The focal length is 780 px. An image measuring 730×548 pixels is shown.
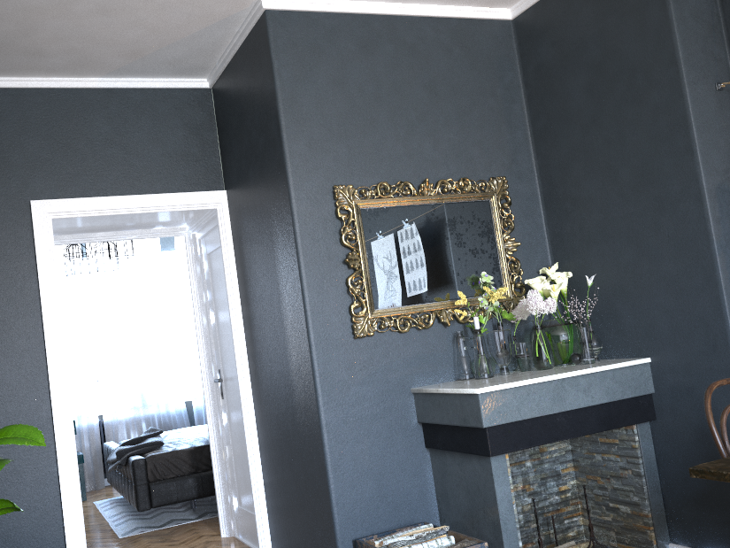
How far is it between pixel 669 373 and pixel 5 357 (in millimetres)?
3435

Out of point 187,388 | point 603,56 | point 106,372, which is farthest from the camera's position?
point 187,388

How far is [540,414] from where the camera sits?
3549mm

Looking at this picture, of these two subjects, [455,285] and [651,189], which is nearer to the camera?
[651,189]

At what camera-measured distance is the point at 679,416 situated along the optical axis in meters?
3.72

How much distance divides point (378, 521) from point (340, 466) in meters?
0.34

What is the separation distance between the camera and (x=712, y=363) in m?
3.52

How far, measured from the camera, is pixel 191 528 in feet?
19.5

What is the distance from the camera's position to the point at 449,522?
386 cm

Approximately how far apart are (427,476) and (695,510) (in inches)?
49.0

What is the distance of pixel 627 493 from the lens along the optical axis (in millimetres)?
3914

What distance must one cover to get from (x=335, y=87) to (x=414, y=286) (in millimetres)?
1099

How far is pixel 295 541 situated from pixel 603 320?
203 centimetres

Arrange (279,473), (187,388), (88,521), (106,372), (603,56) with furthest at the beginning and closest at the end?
(187,388) > (106,372) > (88,521) > (279,473) > (603,56)

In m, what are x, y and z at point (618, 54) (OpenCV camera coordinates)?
(1.23, -1.06, 3.84)

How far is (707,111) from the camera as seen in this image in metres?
3.53

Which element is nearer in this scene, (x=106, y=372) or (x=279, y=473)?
(x=279, y=473)

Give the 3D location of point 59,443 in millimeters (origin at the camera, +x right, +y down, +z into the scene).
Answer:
(-1676, 933, 4265)

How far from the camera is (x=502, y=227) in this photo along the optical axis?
14.1 feet

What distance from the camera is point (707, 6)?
11.9 ft

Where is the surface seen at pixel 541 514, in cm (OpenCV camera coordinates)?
(92, 126, 415)

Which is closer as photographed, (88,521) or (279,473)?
(279,473)

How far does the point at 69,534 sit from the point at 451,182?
281 centimetres
